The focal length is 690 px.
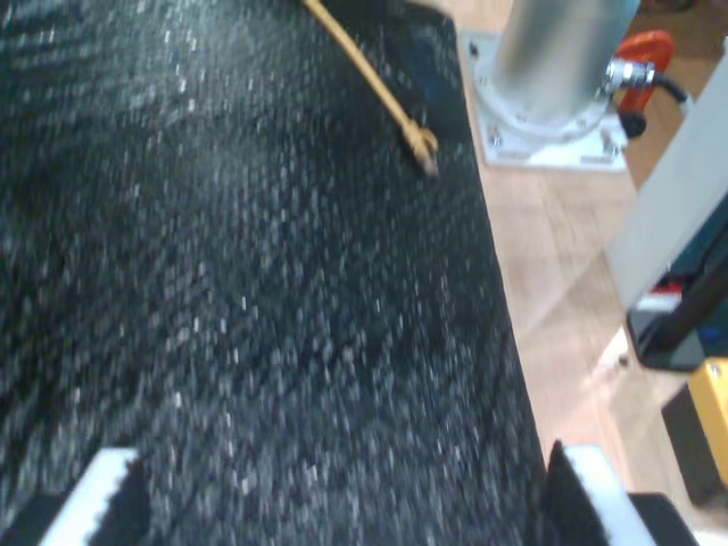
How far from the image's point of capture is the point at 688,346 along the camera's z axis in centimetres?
46.9

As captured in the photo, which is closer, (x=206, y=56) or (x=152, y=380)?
(x=152, y=380)

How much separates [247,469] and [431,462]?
8.2 centimetres

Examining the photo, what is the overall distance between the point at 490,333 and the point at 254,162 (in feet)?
0.585

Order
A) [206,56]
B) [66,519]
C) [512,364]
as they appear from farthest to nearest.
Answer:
[206,56] > [512,364] > [66,519]

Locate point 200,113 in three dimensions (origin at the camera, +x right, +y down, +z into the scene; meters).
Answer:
(-0.106, -0.107, 0.451)

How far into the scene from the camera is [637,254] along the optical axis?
0.481 metres

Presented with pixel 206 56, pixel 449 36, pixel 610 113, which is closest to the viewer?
pixel 206 56

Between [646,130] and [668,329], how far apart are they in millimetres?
239

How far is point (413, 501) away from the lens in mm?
302

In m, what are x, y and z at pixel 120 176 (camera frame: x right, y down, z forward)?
(-0.143, -0.059, 0.407)

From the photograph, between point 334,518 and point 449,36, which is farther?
point 449,36

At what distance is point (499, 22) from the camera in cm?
70.1

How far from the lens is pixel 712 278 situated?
0.424 m

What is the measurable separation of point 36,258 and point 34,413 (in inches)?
3.63

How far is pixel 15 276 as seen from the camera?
35.2 centimetres

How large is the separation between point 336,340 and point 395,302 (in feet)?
0.144

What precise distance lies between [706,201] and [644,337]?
0.116 meters

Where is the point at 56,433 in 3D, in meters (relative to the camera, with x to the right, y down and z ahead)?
(-0.133, 0.067, 0.300)

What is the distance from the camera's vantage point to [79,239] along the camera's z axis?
0.373 metres

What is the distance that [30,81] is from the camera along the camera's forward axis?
44.8 centimetres

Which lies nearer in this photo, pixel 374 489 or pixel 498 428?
pixel 374 489

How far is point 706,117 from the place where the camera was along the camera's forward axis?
1.307ft
